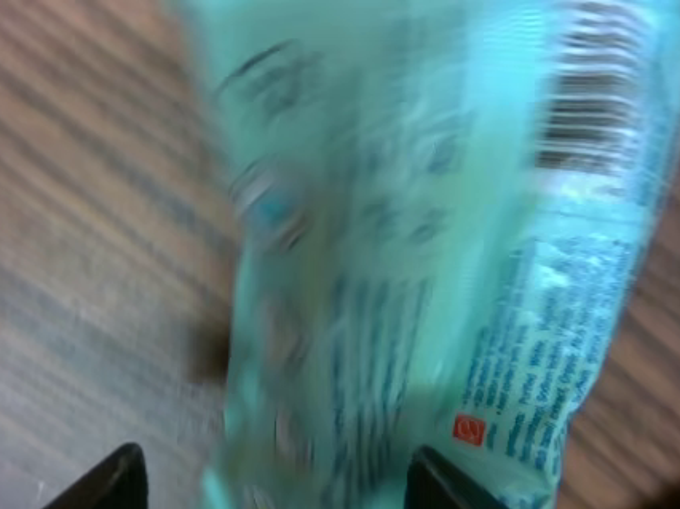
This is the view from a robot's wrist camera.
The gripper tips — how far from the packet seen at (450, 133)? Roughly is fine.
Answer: Around 68 millimetres to the packet seen at (450, 133).
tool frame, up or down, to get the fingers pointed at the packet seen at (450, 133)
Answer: The gripper should go up.
